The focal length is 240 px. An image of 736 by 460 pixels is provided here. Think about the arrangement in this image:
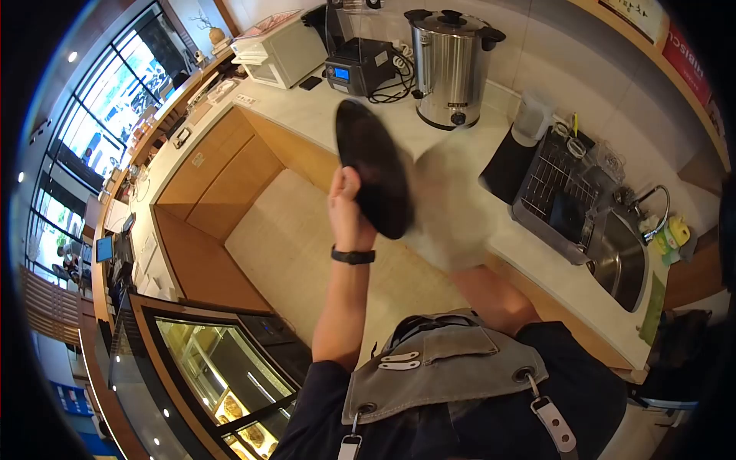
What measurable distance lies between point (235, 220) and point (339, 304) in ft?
6.300

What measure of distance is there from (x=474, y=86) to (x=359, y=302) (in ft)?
2.474

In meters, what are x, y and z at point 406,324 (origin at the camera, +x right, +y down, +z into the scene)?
(0.069, 0.220, 0.527)

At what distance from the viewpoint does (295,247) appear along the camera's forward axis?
168.8 centimetres

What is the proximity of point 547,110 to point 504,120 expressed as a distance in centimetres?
27.1

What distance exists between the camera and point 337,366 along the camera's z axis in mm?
359

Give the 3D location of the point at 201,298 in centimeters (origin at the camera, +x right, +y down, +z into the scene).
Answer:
(-113.0, 42.9, 116.0)

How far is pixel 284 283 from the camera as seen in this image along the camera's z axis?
1.632 meters

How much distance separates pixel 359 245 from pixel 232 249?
1.923 m

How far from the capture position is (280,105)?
1.032 m

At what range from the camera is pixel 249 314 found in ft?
3.940

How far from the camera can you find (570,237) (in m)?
0.543

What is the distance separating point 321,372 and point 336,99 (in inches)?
40.25

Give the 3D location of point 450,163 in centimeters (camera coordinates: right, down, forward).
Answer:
(9.7, -9.0, 29.6)

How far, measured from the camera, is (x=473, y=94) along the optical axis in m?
0.679

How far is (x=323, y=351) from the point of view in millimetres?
366

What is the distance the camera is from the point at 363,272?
374 millimetres
